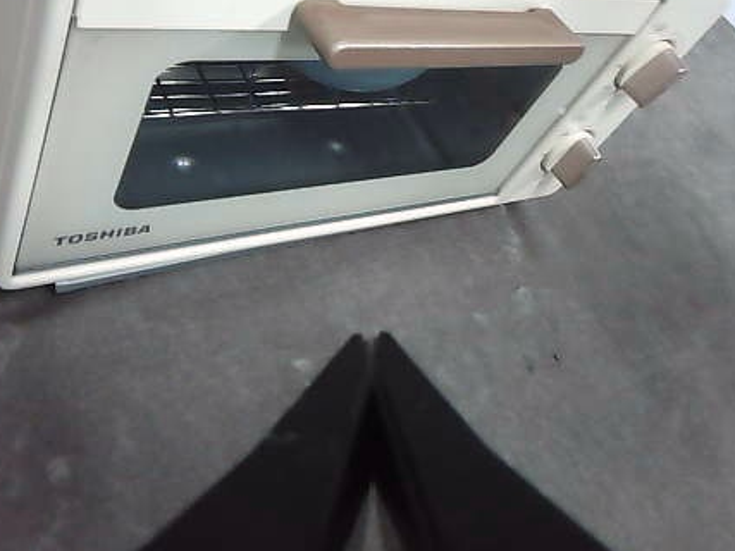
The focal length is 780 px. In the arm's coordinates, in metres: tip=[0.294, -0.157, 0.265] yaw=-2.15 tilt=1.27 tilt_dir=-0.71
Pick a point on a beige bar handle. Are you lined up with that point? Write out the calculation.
Beige bar handle: pixel (350, 35)
Spot straight below the gripper: below the picture
Gap right in the picture ≈ 0.006 m
Gap up in the picture ≈ 0.161 m
Picture right, in the arm's axes = (cos(yaw), sin(yaw)) = (cos(-2.15), sin(-2.15)) = (-0.547, -0.837)
Picture up, in the arm's axes = (-sin(yaw), cos(yaw)) = (0.837, -0.547)
Move = gap right · picture right + gap up · picture up = 0.006 · (-0.547, -0.837) + 0.161 · (0.837, -0.547) = (0.131, -0.093) m
Target = tip + move = (0.294, -0.157) + (0.131, -0.093) = (0.425, -0.250) m
Length of the move = √(0.131² + (-0.093)²) = 0.161 m
Lined up (within 0.02 m)? 0.161 ≥ 0.02, so no
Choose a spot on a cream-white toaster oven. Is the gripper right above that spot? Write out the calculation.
Cream-white toaster oven: pixel (247, 0)
Spot straight below the gripper: below the picture
Gap right in the picture ≈ -0.031 m
Gap up in the picture ≈ 0.161 m
Picture right, in the arm's axes = (cos(yaw), sin(yaw)) = (cos(-2.15), sin(-2.15)) = (-0.547, -0.837)
Picture up, in the arm's axes = (-sin(yaw), cos(yaw)) = (0.837, -0.547)
Move = gap right · picture right + gap up · picture up = -0.031 · (-0.547, -0.837) + 0.161 · (0.837, -0.547) = (0.152, -0.062) m
Target = tip + move = (0.294, -0.157) + (0.152, -0.062) = (0.446, -0.219) m
Length of the move = √(0.152² + (-0.062)²) = 0.164 m
Lined up (within 0.02 m)? 0.164 ≥ 0.02, so no
